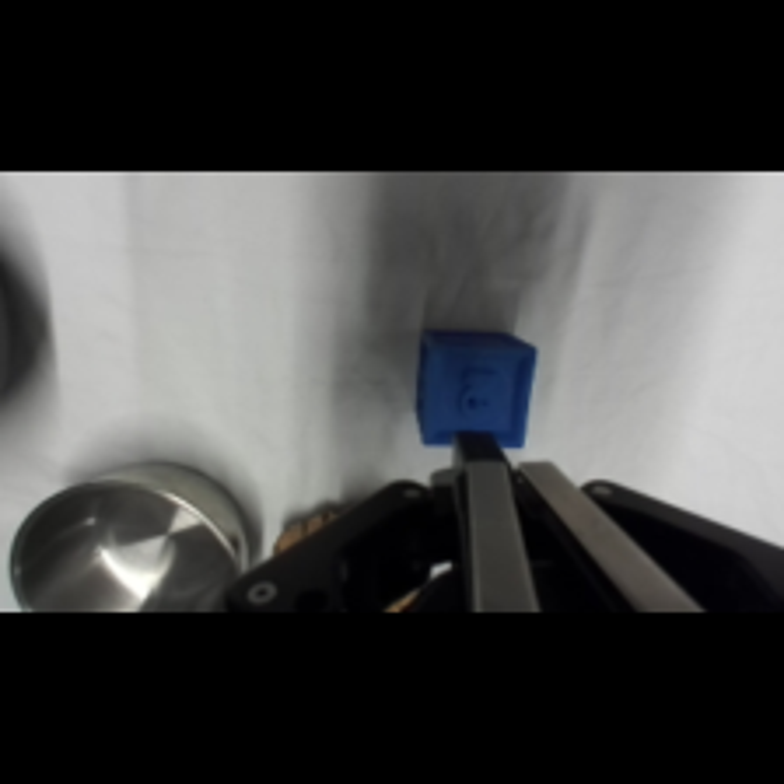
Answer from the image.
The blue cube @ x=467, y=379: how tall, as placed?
about 2.0 inches
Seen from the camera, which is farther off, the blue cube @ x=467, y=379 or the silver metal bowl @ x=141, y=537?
the silver metal bowl
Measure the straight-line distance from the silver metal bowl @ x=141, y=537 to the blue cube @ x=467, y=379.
about 9.8 inches
